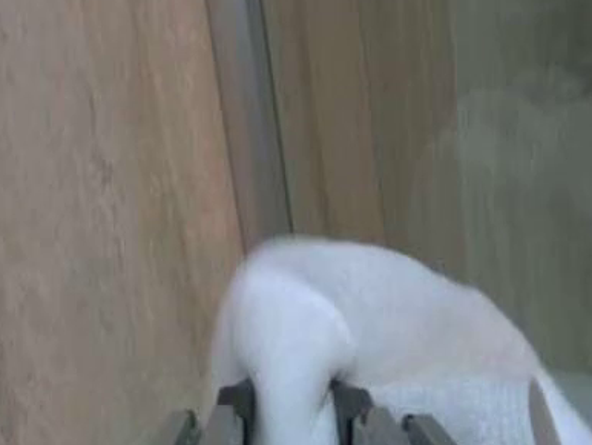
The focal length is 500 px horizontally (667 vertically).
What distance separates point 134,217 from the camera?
1.210 ft

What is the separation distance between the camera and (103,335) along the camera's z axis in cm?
34.5

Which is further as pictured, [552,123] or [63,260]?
[552,123]

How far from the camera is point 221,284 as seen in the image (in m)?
0.449

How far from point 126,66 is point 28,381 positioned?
0.590ft

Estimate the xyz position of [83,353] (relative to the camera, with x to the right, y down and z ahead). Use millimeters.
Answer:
(-147, 68, 332)

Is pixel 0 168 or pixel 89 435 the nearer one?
pixel 0 168

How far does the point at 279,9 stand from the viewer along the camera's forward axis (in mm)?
464

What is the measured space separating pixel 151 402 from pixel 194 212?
12.2 cm

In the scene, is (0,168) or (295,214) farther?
(295,214)

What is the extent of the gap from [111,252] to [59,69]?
9.9 cm

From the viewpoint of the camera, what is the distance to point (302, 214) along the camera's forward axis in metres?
0.486

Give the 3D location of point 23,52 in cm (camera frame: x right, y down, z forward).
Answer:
(-17.0, -7.9, 30.1)

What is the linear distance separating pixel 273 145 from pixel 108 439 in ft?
0.769

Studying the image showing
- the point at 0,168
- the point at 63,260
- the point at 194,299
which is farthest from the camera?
the point at 194,299

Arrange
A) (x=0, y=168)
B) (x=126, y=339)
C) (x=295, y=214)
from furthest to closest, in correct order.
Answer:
(x=295, y=214) → (x=126, y=339) → (x=0, y=168)

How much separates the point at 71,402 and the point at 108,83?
169mm

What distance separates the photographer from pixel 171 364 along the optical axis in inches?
15.61

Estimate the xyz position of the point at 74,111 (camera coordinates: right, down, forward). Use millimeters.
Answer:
(-151, -57, 330)

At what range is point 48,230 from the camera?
312 millimetres

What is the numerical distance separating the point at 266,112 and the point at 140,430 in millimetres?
231

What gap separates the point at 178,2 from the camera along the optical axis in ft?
1.354

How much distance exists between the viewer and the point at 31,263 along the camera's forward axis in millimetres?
302
